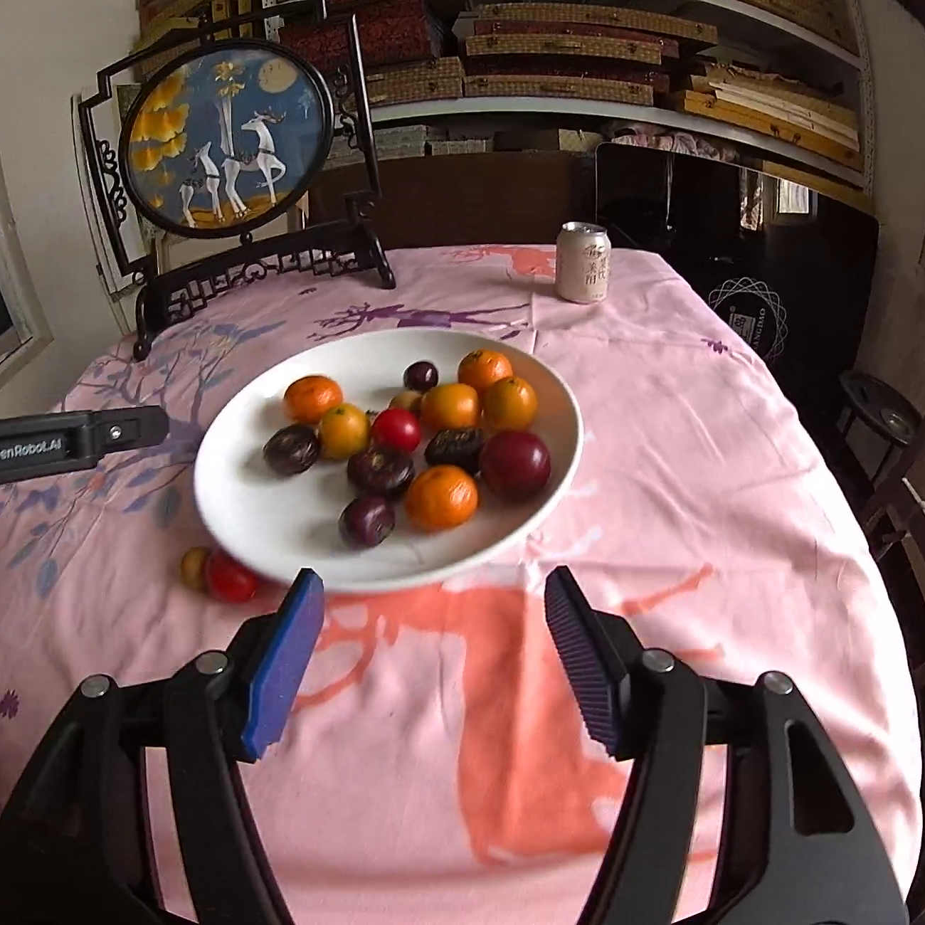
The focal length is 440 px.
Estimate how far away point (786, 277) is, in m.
0.865
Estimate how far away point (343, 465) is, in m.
0.287
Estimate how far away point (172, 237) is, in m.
1.191
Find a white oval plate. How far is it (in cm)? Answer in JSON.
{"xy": [275, 525], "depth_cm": 25.3}
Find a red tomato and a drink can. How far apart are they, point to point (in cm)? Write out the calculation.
Red tomato: at (393, 428), depth ≈ 27.5 cm
Drink can: at (583, 245), depth ≈ 42.7 cm
Offset across the image ≈ 29.3 cm
Depth offset = 42.7 - 27.5 = 15.2 cm
Distance = sqrt(offset across the image^2 + depth offset^2) = sqrt(29.3^2 + 15.2^2) = 33.0 cm
